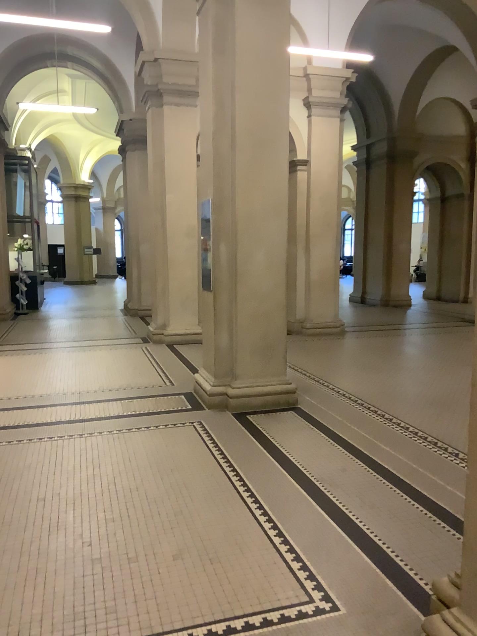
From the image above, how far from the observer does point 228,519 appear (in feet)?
9.91

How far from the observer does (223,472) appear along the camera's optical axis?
144 inches

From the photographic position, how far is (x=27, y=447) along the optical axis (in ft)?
13.6

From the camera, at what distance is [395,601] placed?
7.60 feet

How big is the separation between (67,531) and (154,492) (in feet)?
2.04

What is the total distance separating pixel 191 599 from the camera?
233 cm

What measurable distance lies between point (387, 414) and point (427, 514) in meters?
1.80

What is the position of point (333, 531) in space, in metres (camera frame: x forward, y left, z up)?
(2.89, -0.52, -1.21)

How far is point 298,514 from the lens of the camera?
10.1 feet

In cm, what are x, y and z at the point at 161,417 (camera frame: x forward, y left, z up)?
(486, 70, -98)

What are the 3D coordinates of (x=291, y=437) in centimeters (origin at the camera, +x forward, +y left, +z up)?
(436, -44, -104)

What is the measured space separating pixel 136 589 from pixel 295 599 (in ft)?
2.36

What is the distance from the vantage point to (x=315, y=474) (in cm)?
363

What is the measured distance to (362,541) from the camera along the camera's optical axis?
280 cm

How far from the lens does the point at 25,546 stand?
9.02 feet
